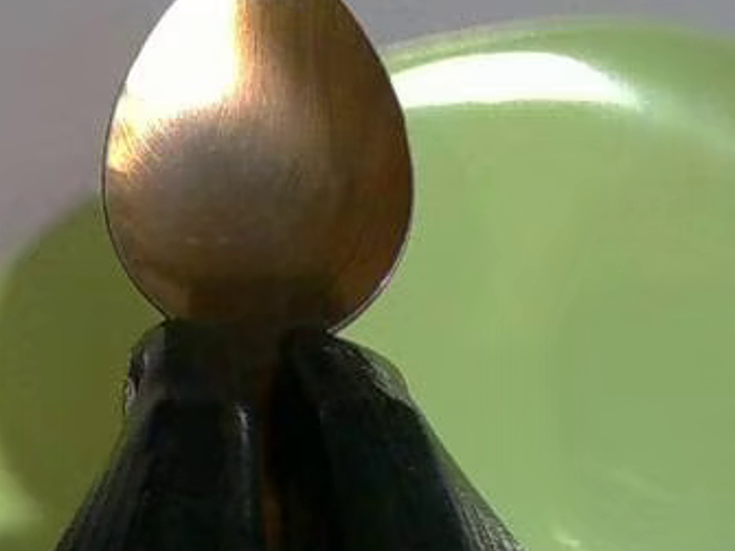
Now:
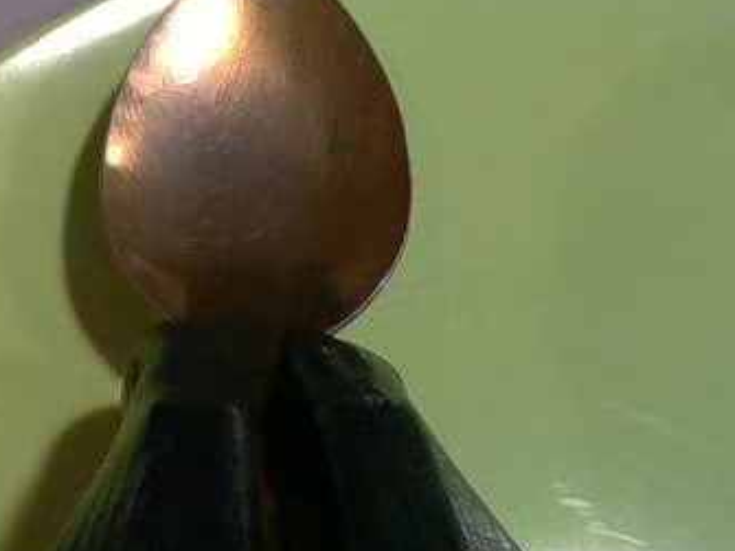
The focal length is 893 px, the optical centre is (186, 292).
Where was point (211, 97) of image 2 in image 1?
moved
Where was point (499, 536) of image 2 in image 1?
on the gripper
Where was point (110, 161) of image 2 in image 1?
moved
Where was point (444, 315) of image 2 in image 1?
[448, 363]
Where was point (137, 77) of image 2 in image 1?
moved
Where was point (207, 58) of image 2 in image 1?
moved
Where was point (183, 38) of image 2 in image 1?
moved
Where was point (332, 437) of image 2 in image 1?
on the gripper
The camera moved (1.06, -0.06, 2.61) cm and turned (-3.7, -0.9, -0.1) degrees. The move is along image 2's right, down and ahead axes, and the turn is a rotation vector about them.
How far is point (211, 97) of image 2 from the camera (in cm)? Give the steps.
Match in image 1: it moved, so can't triangulate
Depth ≈ 11.5 cm
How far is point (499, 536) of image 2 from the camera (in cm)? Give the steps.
Match in image 1: it moves with the camera, so can't triangulate
Depth ≈ 6.8 cm
